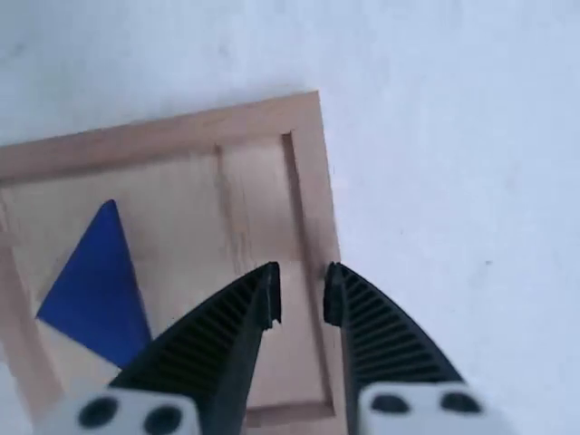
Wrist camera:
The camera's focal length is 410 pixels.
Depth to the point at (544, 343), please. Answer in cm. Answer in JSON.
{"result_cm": 16.3}
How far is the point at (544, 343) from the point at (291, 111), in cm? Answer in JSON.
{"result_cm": 13.5}
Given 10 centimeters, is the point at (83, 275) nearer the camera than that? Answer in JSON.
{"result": false}
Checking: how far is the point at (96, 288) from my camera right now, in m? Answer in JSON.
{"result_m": 0.148}
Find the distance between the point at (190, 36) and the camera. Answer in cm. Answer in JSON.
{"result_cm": 12.6}
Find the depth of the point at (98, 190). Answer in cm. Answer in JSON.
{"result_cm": 14.0}
